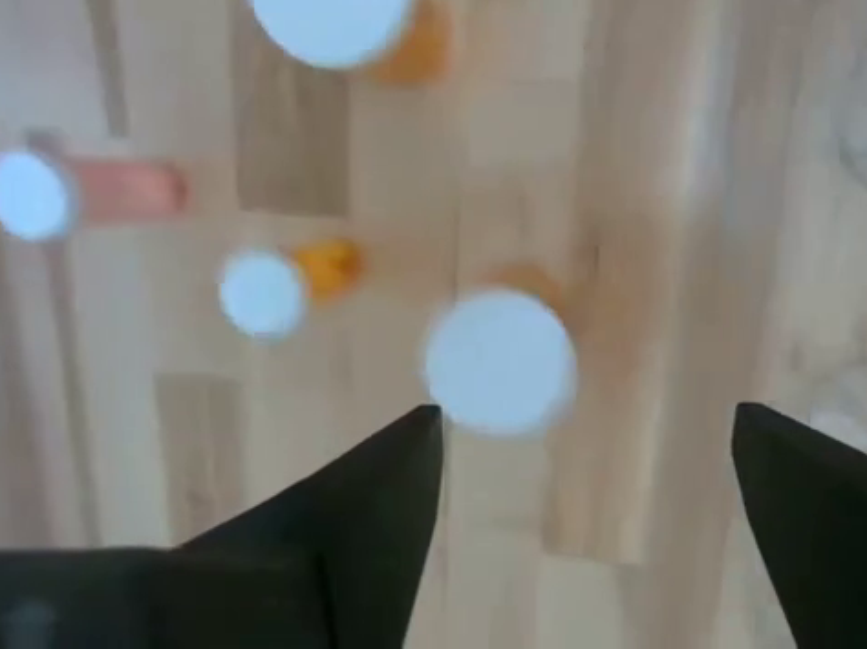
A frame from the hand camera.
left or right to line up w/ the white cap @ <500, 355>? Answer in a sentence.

In this image, the white cap @ <500, 355> sits on the gripper's left.

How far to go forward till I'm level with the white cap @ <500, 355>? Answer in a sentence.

Only counting the approach direction, the white cap @ <500, 355> is forward of the fingertip plane by 0.067 metres.

